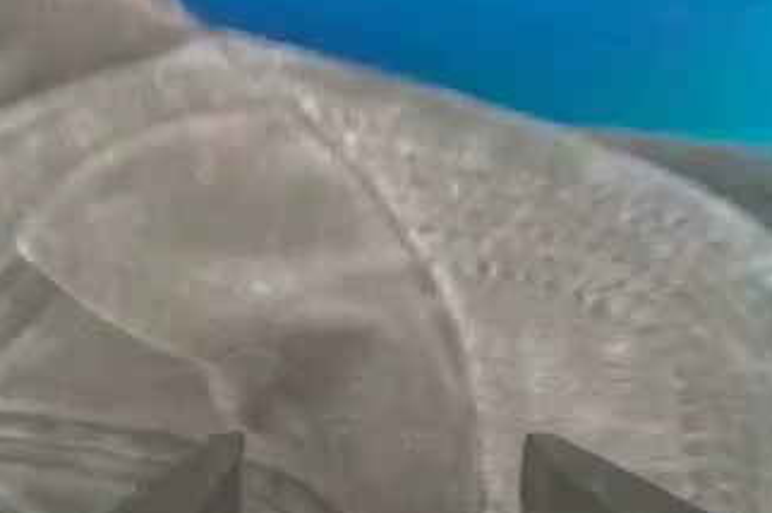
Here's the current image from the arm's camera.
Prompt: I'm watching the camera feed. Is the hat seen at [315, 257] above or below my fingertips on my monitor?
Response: In the 2D image, the hat seen at [315, 257] is above the fingertips.

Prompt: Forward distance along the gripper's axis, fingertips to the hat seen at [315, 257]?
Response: Looks like 0.031 m.

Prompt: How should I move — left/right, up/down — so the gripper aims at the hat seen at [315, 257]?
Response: 0.011 m left and 0.021 m up to line up with the hat seen at [315, 257].

